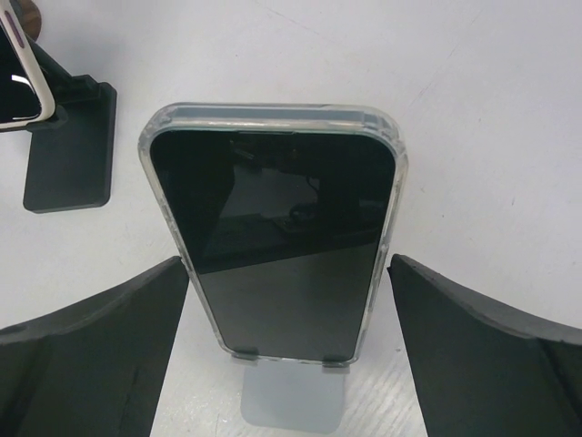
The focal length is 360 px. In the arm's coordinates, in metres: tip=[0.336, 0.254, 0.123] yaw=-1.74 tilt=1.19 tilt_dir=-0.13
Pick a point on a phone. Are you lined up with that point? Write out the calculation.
Phone: pixel (277, 198)
Going straight down, the gripper lands at: (288, 265)
Offset right in the image ≈ 0.001 m
Offset up in the image ≈ 0.011 m
Image right, in the arm's axes = (cos(yaw), sin(yaw)) = (cos(-1.74), sin(-1.74)) = (-0.168, -0.986)
Image up, in the arm's axes = (-sin(yaw), cos(yaw)) = (0.986, -0.168)
Move = offset right * image right + offset up * image up = 0.001 * (-0.168, -0.986) + 0.011 * (0.986, -0.168) = (0.011, -0.003) m
Goal = tip + move = (0.336, 0.254) + (0.011, -0.003) = (0.347, 0.251) m
Length of the move = sqrt(0.011^2 + (-0.003)^2) = 0.011 m
Lined up (within 0.02 m)? 0.011 < 0.02, so yes
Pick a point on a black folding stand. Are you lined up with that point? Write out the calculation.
Black folding stand: pixel (71, 145)
Going straight down, the gripper lands at: (288, 265)
Offset right in the image ≈ -0.194 m
Offset up in the image ≈ 0.123 m
Image right, in the arm's axes = (cos(yaw), sin(yaw)) = (cos(-1.74), sin(-1.74)) = (-0.168, -0.986)
Image up, in the arm's axes = (-sin(yaw), cos(yaw)) = (0.986, -0.168)
Move = offset right * image right + offset up * image up = -0.194 * (-0.168, -0.986) + 0.123 * (0.986, -0.168) = (0.154, 0.171) m
Goal = tip + move = (0.336, 0.254) + (0.154, 0.171) = (0.490, 0.425) m
Length of the move = sqrt(0.154^2 + 0.171^2) = 0.230 m
Lined up (within 0.02 m)? 0.230 >= 0.02, so no
